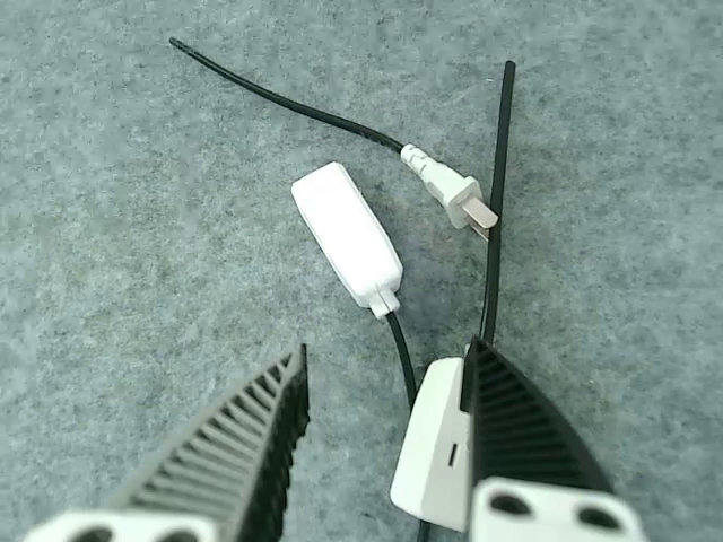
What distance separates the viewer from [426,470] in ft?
0.497

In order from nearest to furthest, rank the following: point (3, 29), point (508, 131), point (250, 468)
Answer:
point (250, 468), point (508, 131), point (3, 29)

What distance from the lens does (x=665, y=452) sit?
17.1cm

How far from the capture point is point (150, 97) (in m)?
0.238

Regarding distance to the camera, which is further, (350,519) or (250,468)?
(350,519)

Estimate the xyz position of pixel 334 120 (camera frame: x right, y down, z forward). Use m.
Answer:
(-0.011, -0.066, 0.221)

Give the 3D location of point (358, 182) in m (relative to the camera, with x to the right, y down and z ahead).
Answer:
(0.000, -0.038, 0.214)

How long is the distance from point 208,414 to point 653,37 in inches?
9.52

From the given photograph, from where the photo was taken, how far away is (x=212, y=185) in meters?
0.220

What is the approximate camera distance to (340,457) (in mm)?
180

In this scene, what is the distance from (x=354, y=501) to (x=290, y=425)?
0.293ft

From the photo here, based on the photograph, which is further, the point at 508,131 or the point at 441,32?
the point at 441,32

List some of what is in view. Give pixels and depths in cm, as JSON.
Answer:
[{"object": "straight black lead", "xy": [496, 203], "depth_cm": 19.6}, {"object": "white outlet socket", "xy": [433, 445], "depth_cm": 15.3}, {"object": "loose two-prong plug", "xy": [452, 194], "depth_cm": 18.6}, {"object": "grey felt table", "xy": [136, 226], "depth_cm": 21.7}]

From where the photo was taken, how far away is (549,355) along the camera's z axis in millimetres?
185

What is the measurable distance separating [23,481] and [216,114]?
0.166 meters

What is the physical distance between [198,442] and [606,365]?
0.487 feet

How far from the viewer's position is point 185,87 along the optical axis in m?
0.239

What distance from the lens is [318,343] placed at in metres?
0.194
